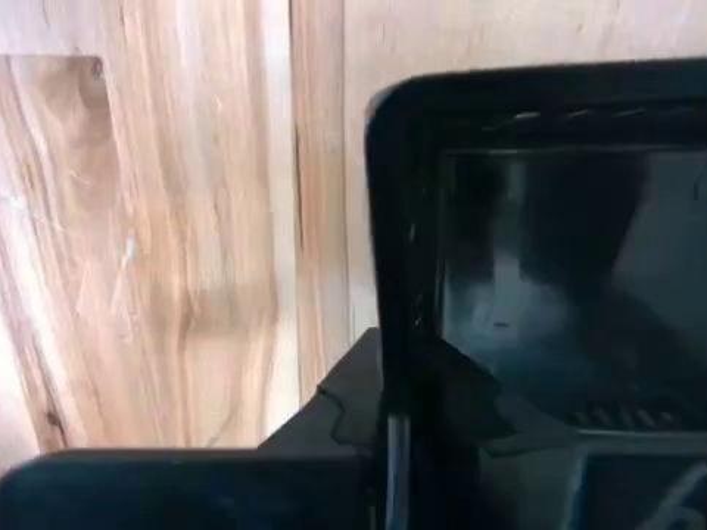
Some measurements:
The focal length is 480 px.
For the log: distance between the spot at (264, 387) and the spot at (67, 384), in cm?
6.2 cm

how far away is the spot at (252, 180) from the camera in this shot
I need it in cm.
12.1 cm

Say the depth of the spot at (264, 387). I need it in cm.
14.3 cm

What's farther from the viewpoint: the spot at (67, 384) or the spot at (591, 196)?
The spot at (67, 384)

